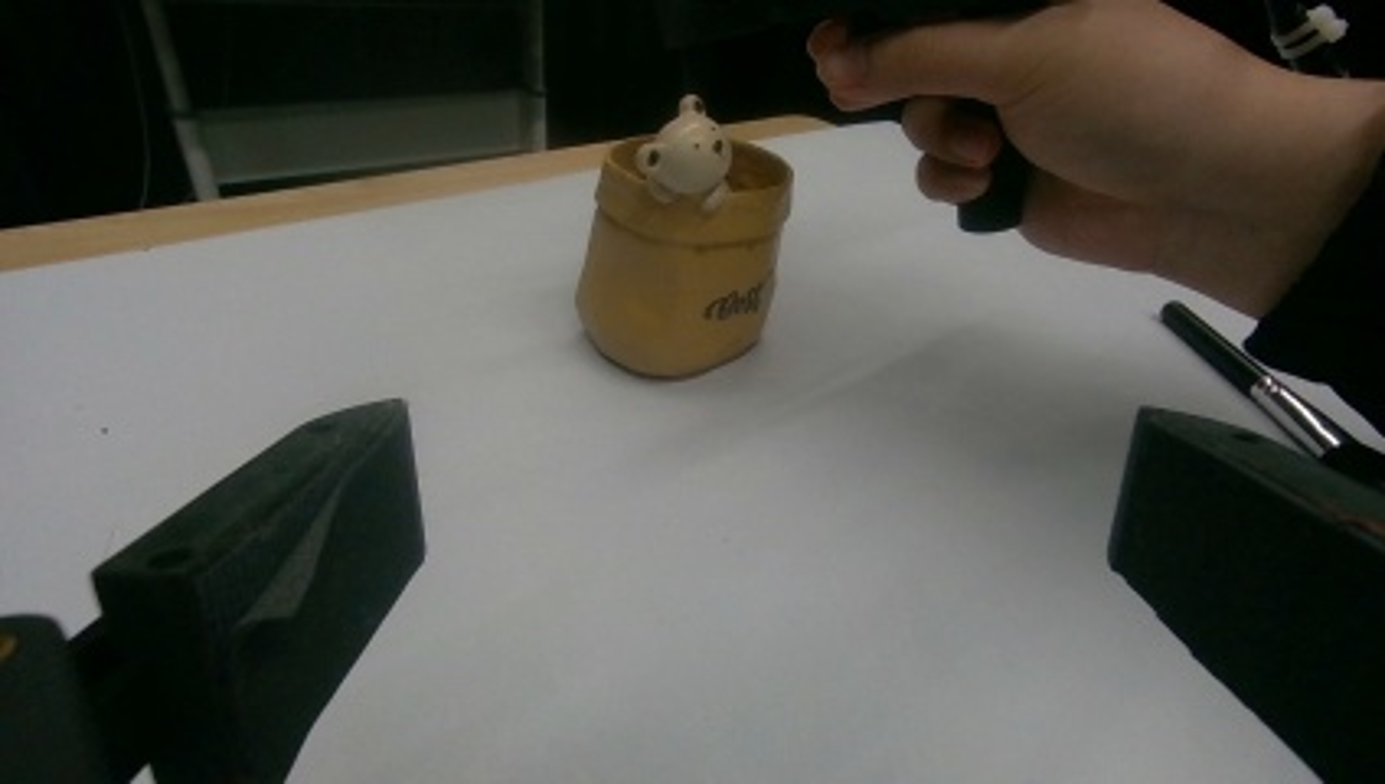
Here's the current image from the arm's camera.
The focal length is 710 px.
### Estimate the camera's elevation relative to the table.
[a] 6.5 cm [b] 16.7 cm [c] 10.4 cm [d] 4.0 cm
[b] 16.7 cm

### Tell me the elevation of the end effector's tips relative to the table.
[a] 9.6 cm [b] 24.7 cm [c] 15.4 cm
[a] 9.6 cm

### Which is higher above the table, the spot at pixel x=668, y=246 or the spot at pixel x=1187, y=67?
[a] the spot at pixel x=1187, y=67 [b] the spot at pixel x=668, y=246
[a] the spot at pixel x=1187, y=67

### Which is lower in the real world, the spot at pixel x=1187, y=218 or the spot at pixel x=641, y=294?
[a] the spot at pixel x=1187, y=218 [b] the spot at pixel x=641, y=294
[b] the spot at pixel x=641, y=294

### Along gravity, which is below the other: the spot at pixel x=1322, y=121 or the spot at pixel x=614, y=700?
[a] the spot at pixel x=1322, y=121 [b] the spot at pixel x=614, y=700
[b] the spot at pixel x=614, y=700

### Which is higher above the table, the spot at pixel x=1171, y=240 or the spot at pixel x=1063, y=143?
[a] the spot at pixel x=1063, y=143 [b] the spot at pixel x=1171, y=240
[a] the spot at pixel x=1063, y=143

